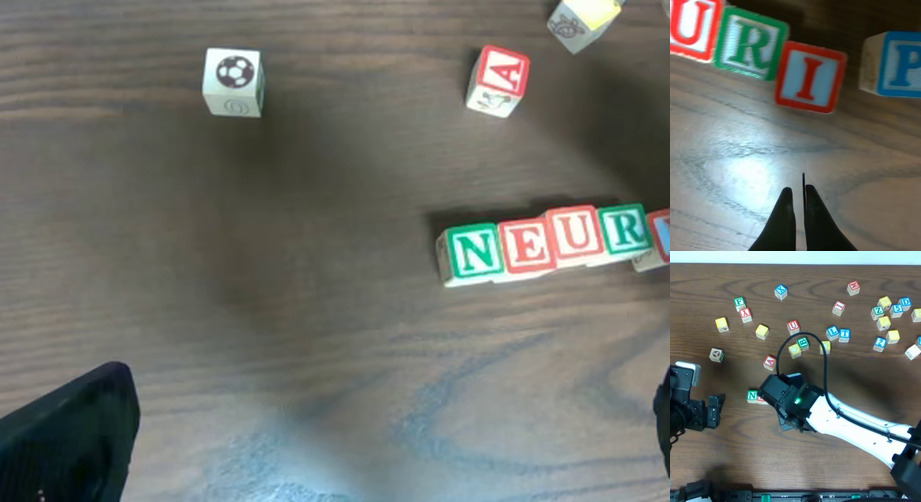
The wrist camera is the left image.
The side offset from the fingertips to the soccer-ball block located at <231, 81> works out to 9.2 cm to the left.
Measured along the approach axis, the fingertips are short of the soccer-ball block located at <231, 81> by 23.5 cm.
